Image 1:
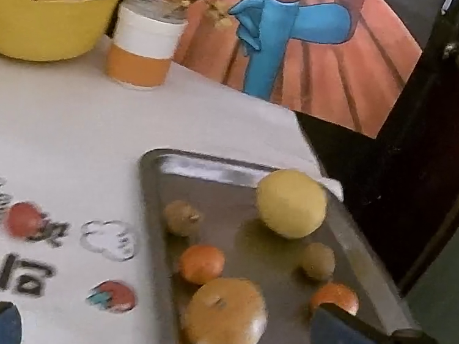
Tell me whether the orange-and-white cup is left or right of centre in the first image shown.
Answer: left
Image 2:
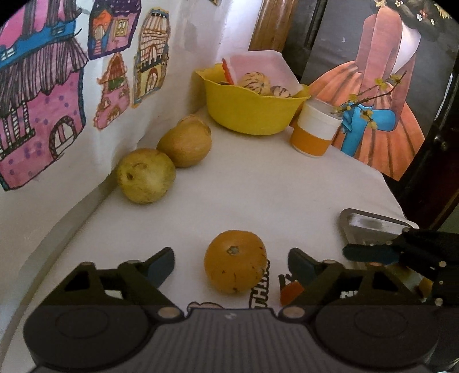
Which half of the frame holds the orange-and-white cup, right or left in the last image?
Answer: right
